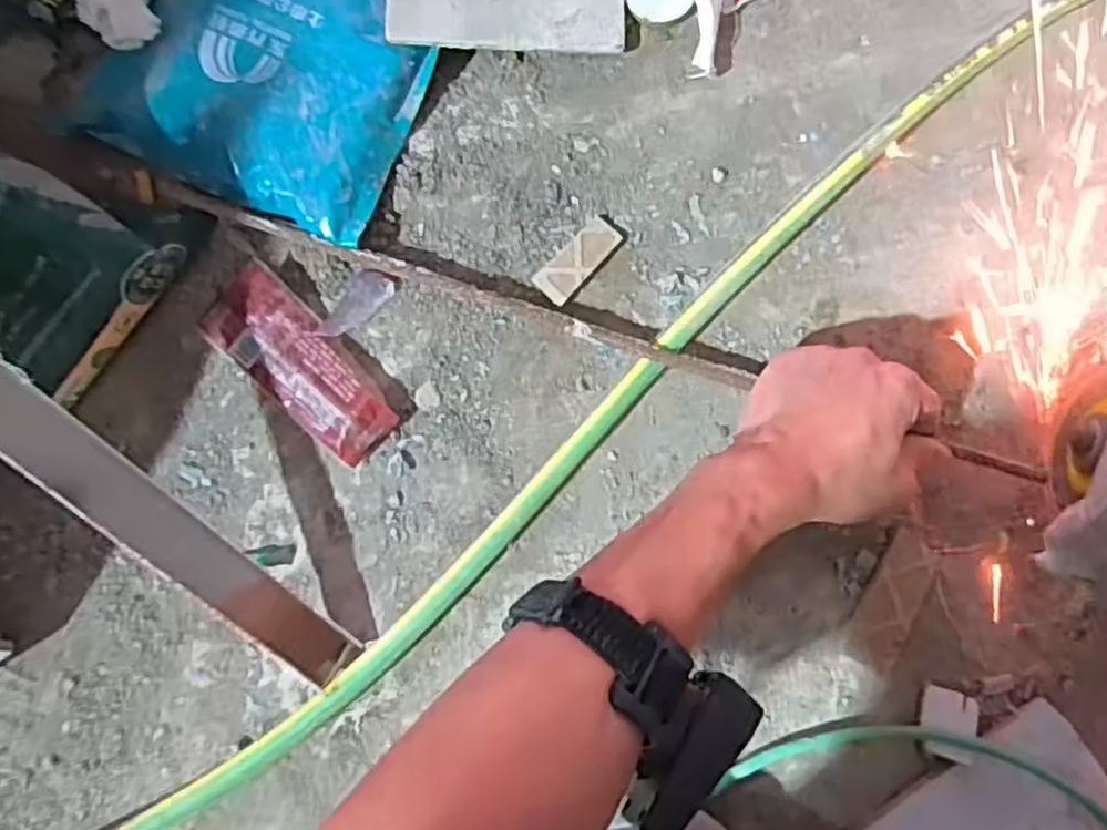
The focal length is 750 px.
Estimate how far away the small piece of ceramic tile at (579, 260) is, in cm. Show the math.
Edge pixels: (615, 224), (544, 295)
Actual span ≈ 6.2 cm
Apparent span = √((615 - 544)² + (295 - 224)²) = 100 px
Depth = focal length × actual span / apparent span = 750 × 6.2 / 100 = 46.5 cm
